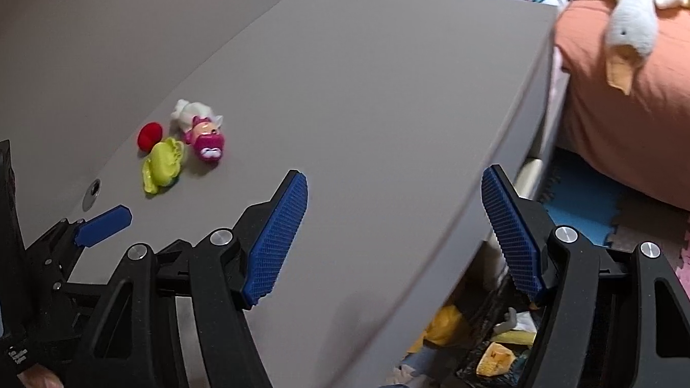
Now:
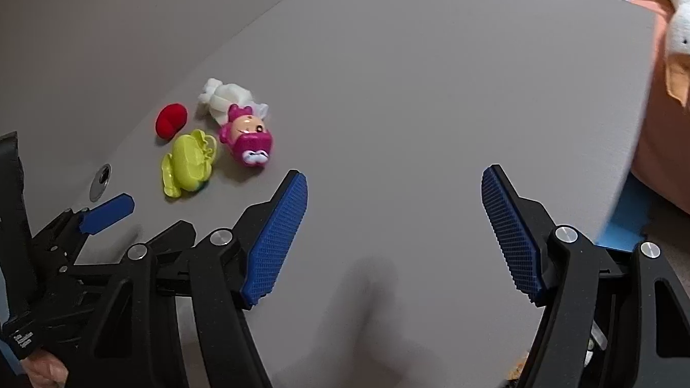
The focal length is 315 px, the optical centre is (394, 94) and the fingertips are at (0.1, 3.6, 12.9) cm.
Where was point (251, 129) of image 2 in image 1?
[207, 132]
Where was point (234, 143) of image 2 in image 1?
[195, 143]
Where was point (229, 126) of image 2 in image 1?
[191, 131]
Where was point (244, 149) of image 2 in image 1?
[202, 147]
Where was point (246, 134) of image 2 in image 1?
[203, 135]
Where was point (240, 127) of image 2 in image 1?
[199, 131]
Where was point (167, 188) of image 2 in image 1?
[147, 187]
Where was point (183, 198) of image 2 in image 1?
[159, 193]
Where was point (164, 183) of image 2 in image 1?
[144, 184]
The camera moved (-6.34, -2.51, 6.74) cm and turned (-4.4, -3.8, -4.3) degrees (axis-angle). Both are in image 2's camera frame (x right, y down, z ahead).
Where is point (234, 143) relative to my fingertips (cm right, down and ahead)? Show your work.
In image 1: (195, 143)
Lens distortion: noticeable, but triangulation still works here
Without the rotation = (195, 143) rotated by (4.4, 3.8, 4.3) degrees = (222, 104)
Parallax in y = 104 - 143 = -39 px
Pixels from centre = 104 - 94 = 10 px
Depth = (focal length * move down - pixels from centre * move ahead) / parallax = (315 * (-2.51) - 10 * 6.74) / (-39) = (-790.65 - 67.4) / (-39) = -858.05 / (-39) = 22.0 cm
Right of the camera: about -12.4 cm
Down from the camera: about 3.8 cm
From the fingertips = (right, down, depth) - fingertips = (-12.4, 3.8, 22.0) - (0.1, 3.6, 12.9) = (-12.5, 0.2, 9.1) cm
If I closed now, would that point be between the fingertips? no
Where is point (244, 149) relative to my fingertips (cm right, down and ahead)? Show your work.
In image 1: (202, 147)
Lens distortion: noticeable, but triangulation still works here
Without the rotation = (202, 147) rotated by (4.4, 3.8, 4.3) degrees = (229, 108)
Parallax in y = 108 - 149 = -41 px
Pixels from centre = 108 - 94 = 14 px
Depth = (focal length * move down - pixels from centre * move ahead) / parallax = (315 * (-2.51) - 14 * 6.74) / (-41) = (-790.65 - 94.36) / (-41) = -885.01 / (-41) = 21.6 cm
Right of the camera: about -11.3 cm
Down from the camera: about 4.2 cm
From the fingertips = (right, down, depth) - fingertips = (-11.3, 4.2, 21.6) - (0.1, 3.6, 12.9) = (-11.4, 0.6, 8.7) cm
If I closed now, would that point be between the fingertips? no
